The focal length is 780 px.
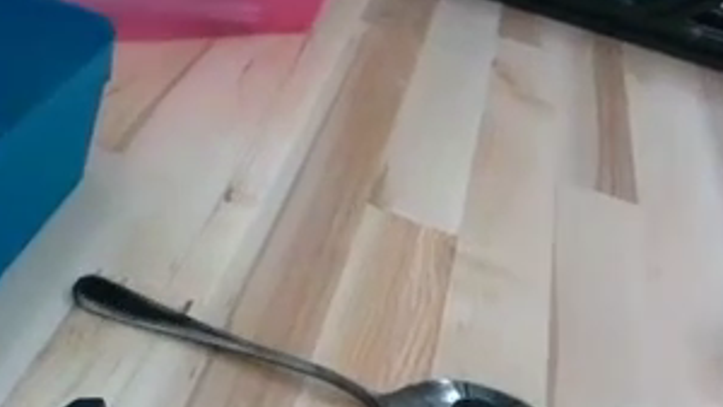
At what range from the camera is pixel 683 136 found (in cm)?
51.7

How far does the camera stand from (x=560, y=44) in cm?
58.1

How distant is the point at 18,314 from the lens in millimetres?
257

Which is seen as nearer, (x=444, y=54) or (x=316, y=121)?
(x=316, y=121)

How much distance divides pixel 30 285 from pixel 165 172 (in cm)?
9.4

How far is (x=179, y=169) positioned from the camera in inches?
13.80

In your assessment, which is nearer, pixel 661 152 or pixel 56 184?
pixel 56 184

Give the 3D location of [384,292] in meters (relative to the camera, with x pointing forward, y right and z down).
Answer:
(0.325, 0.008, 0.037)

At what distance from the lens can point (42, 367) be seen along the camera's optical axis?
0.242 m

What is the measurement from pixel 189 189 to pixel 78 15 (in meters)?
0.087

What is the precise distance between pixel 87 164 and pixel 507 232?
0.640ft

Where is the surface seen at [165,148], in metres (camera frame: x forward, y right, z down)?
(0.359, -0.092, -0.026)

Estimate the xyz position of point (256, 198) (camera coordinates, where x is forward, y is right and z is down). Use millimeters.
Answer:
(349, -48, -2)

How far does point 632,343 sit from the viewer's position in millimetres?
347

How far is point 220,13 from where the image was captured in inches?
17.71

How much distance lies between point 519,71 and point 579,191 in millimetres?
124

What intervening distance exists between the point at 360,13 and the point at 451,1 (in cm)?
8.5

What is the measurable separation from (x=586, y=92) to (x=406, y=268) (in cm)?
24.2

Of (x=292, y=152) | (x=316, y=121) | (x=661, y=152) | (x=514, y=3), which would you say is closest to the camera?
(x=292, y=152)

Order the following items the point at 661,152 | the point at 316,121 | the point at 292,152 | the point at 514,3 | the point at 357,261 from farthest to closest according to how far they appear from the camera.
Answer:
the point at 514,3
the point at 661,152
the point at 316,121
the point at 292,152
the point at 357,261

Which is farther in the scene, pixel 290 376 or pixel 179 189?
pixel 179 189

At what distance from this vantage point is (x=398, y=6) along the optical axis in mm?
563

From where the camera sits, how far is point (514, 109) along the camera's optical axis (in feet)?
1.599
